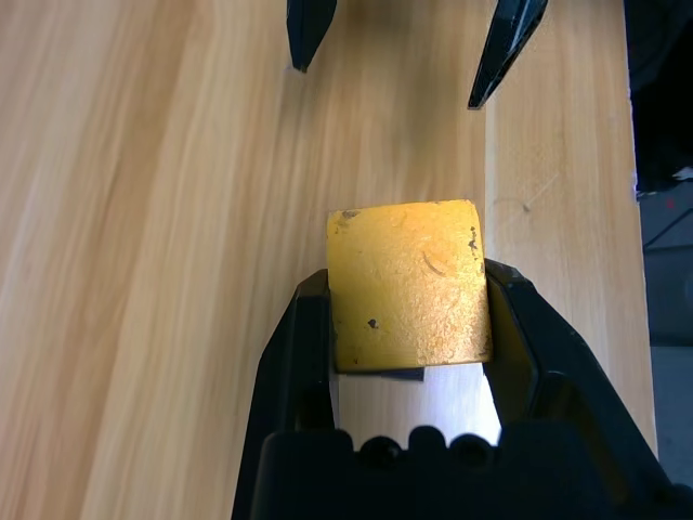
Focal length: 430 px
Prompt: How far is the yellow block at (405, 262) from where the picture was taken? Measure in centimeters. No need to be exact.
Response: Roughly 11 cm from the viewpoint.

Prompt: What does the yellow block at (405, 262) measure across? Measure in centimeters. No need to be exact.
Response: I'd estimate 4 cm.

